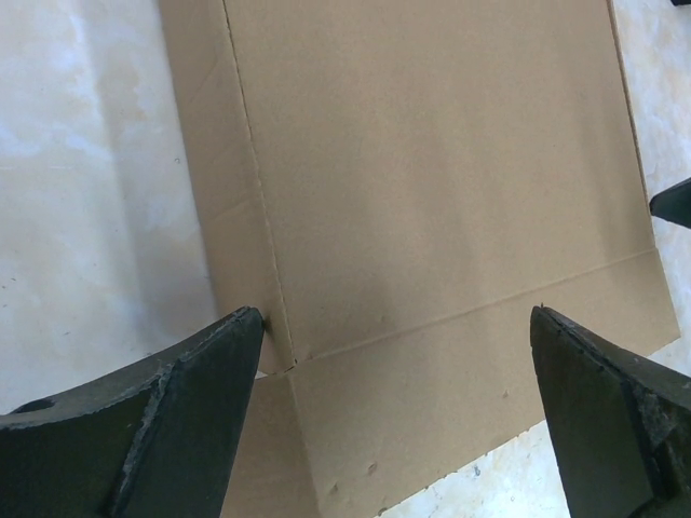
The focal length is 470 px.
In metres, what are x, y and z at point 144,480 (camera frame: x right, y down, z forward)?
(-0.035, 0.039, 0.086)

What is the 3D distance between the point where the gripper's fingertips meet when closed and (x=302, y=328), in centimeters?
3.0

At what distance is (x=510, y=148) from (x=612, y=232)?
9.0 cm

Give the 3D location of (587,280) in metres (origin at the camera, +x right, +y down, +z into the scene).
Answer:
(0.129, 0.011, 0.235)

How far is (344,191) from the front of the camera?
17.0cm

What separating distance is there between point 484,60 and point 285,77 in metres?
0.104

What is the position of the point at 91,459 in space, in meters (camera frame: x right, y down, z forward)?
(-0.037, 0.029, 0.072)

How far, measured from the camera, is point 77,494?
0.069 metres

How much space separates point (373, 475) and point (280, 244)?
0.085 metres

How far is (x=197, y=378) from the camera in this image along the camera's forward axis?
0.107 m

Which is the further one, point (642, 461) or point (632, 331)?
point (632, 331)

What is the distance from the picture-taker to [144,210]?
0.647 feet

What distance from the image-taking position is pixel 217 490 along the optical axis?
0.118 metres

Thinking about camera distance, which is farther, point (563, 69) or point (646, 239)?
point (646, 239)

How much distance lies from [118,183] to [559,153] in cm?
20.9

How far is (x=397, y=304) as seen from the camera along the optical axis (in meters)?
0.174

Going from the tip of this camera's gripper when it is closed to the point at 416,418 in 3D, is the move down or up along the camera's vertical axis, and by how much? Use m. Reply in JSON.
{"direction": "down", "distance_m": 0.040}

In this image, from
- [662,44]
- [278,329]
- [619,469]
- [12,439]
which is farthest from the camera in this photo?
[662,44]

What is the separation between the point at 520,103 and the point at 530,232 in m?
0.065

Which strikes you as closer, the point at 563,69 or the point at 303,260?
the point at 303,260

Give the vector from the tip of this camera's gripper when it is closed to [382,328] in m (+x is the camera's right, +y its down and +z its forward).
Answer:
(-0.002, 0.006, 0.021)

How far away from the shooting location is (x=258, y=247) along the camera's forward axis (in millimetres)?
160

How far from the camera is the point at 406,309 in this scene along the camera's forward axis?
0.176 meters

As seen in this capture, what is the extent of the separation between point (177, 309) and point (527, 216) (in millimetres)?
163

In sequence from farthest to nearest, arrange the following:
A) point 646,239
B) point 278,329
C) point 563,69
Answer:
point 646,239
point 563,69
point 278,329

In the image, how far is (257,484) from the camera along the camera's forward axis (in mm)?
170

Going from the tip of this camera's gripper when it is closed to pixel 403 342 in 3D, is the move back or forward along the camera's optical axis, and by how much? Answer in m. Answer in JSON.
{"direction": "forward", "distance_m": 0.024}
